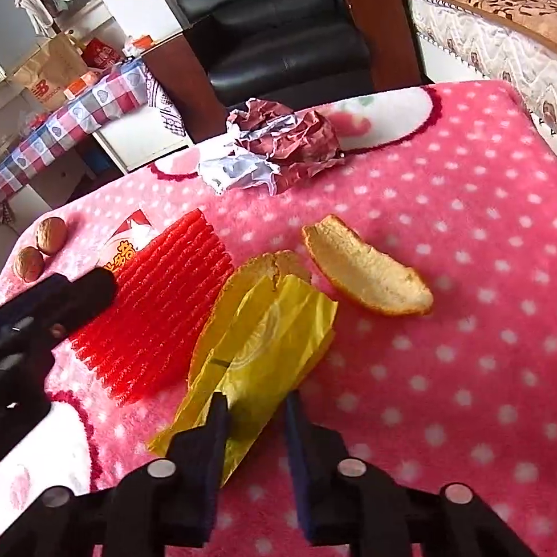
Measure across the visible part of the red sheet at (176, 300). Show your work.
True size ~ 8.5 cm
Edges: (94, 372), (228, 255)
Size in the image = sqrt((228 - 94)**2 + (372 - 255)**2) = 178 px
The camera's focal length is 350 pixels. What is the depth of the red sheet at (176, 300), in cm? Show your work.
Depth = focal length * true size / size in the image = 350 * 8.5 / 178 = 16.7 cm
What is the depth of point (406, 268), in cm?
13.3
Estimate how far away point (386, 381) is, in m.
0.125
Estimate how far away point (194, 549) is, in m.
0.114
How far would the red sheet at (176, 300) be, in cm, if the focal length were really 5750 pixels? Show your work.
Depth = focal length * true size / size in the image = 5750 * 8.5 / 178 = 274.6 cm
